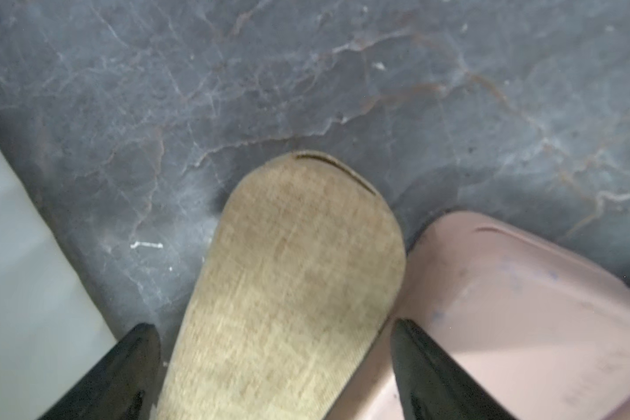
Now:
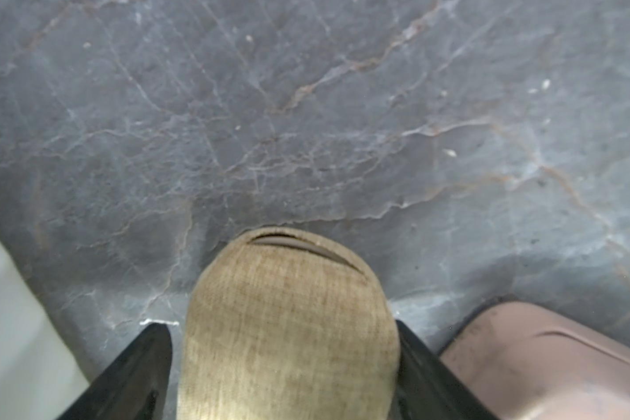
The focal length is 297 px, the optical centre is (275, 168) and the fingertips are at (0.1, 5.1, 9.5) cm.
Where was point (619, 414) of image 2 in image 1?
[537, 290]
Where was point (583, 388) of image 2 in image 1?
[500, 266]
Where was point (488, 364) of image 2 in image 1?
[428, 264]
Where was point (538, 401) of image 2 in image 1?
[462, 282]
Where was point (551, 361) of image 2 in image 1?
[476, 249]
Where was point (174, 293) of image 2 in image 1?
[156, 216]
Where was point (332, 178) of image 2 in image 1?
[277, 99]
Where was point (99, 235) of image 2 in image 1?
[91, 165]
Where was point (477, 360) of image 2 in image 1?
[422, 265]
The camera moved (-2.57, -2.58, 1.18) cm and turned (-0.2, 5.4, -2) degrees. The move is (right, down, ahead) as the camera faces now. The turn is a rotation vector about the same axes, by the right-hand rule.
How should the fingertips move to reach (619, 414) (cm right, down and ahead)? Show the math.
In image 1: (537, 290)
Lens distortion: small
Corrected for the turn = (537, 290) rotated by (0.2, -5.4, 2) degrees = (487, 288)
Parallax in x = 487 − 619 = -132 px
Pixels from centre = 487 − 275 = 212 px
Depth = (focal length × move right − pixels from centre × move ahead) / parallax = (297 × (-2.57) − 212 × 1.18) / (-132) = (-763.29 − 250.16) / (-132) = -1013.45 / (-132) = 7.7 cm
Right of the camera ≈ 9.0 cm
Down from the camera ≈ 5.9 cm
Offset = (right, down, depth) − fingertips = (9.0, 5.9, 7.7) − (0.1, 5.1, 9.5) = (8.9, 0.8, -1.8) cm
Is that point where the fingertips would close? no
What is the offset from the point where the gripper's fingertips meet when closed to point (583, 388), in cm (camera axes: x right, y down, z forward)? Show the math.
In image 1: (500, 266)
Lens distortion: small
Corrected for the turn = (500, 266) rotated by (0.2, -5.4, 2) degrees = (455, 266)
Parallax in x = 455 − 583 = -128 px
Pixels from centre = 455 − 275 = 180 px
Depth = (focal length × move right − pixels from centre × move ahead) / parallax = (297 × (-2.57) − 180 × 1.18) / (-128) = (-763.29 − 212.4) / (-128) = -975.69 / (-128) = 7.6 cm
Right of the camera ≈ 7.9 cm
Down from the camera ≈ 5.3 cm
Offset = (right, down, depth) − fingertips = (7.9, 5.3, 7.6) − (0.1, 5.1, 9.5) = (7.8, 0.2, -1.9) cm
Is that point where the fingertips would close? no
